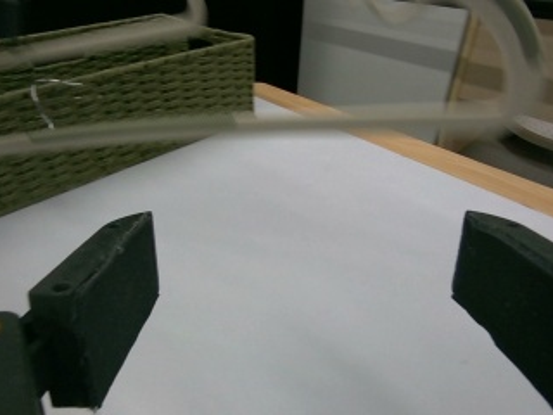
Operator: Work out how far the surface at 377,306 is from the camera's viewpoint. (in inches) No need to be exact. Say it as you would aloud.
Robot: Twelve inches.
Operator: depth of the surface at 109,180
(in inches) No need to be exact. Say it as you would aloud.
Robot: Eighteen inches.
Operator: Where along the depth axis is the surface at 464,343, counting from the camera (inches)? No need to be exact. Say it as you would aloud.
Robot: Eleven inches.
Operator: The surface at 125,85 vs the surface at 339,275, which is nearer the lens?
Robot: The surface at 339,275.
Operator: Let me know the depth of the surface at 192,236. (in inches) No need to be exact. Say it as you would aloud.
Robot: Fourteen inches.
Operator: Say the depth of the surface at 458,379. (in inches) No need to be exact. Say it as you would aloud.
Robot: Ten inches.
